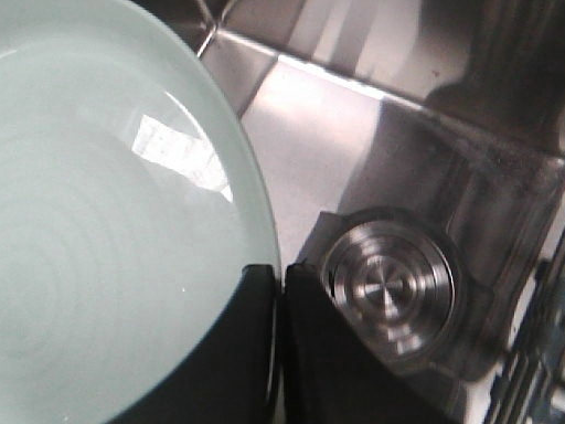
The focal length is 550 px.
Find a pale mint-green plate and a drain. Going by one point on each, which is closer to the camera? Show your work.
Pale mint-green plate: at (100, 215), depth ≈ 16.8 cm
Drain: at (387, 273), depth ≈ 48.9 cm
Compare the depths: 16.8 < 48.9
Answer: pale mint-green plate
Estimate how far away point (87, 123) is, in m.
0.17
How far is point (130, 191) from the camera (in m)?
0.17
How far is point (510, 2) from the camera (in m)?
0.36
